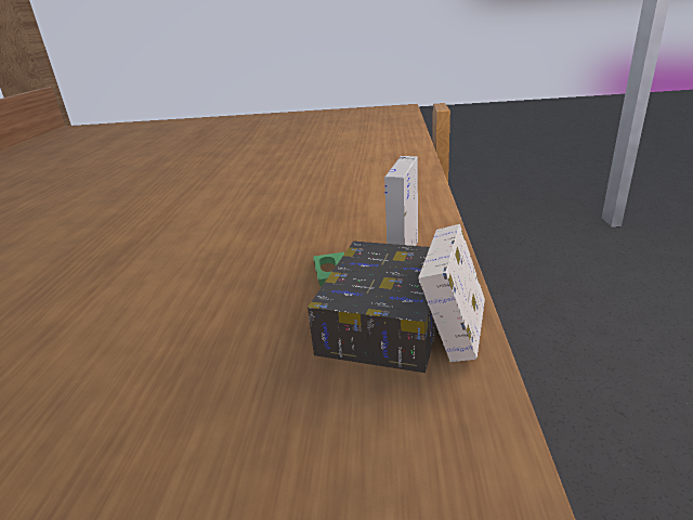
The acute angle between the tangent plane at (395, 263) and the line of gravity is 90 deg.
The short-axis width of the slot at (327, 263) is 0.8 inches.
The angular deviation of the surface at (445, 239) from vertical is 71 deg.
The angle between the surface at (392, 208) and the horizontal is 90 deg.
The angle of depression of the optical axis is 28 deg.
